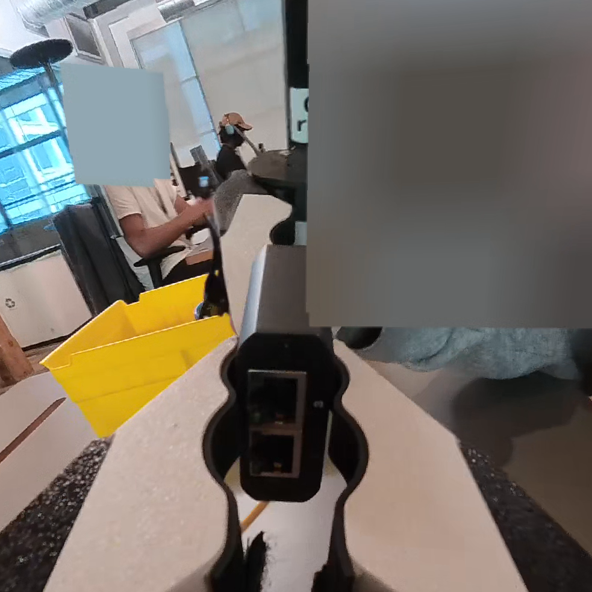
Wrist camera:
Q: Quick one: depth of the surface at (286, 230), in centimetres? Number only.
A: 22.6
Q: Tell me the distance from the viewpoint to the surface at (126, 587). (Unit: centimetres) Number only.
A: 6.0
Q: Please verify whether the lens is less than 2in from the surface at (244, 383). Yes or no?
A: no
